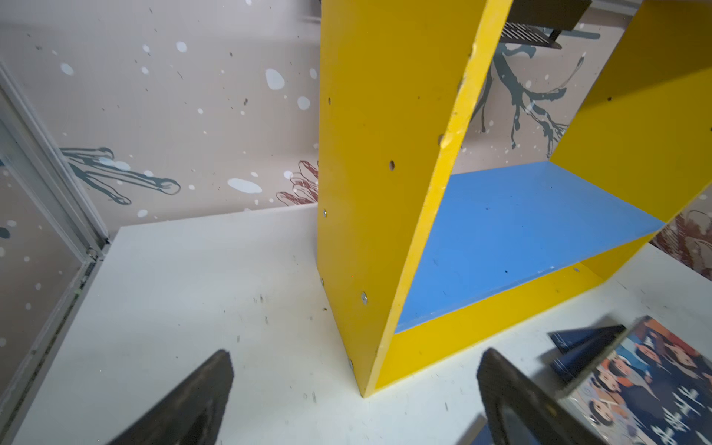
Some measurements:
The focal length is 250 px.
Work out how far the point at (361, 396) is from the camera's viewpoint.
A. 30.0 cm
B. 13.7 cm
A.
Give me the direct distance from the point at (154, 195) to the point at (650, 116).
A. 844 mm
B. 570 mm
A.
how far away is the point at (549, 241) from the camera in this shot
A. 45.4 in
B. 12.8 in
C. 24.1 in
B.
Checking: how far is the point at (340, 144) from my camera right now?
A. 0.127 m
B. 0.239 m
B.
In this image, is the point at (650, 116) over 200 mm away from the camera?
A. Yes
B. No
A.
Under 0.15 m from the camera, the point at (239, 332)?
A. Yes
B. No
B.
